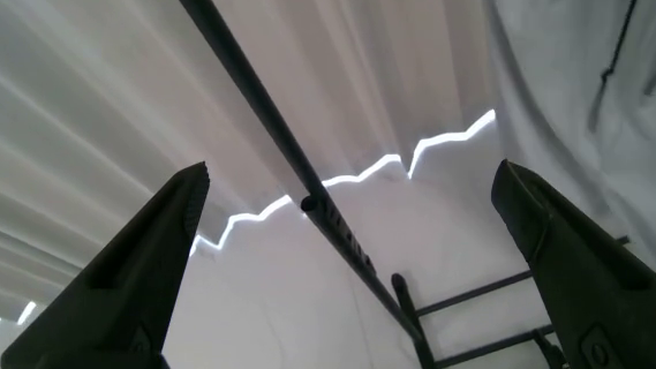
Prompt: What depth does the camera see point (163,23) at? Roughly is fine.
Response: 87 centimetres, roughly.

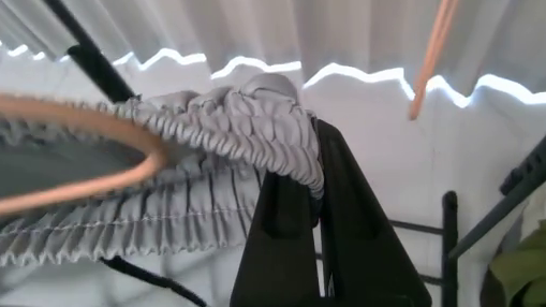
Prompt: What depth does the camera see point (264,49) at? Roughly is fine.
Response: 138 centimetres, roughly.

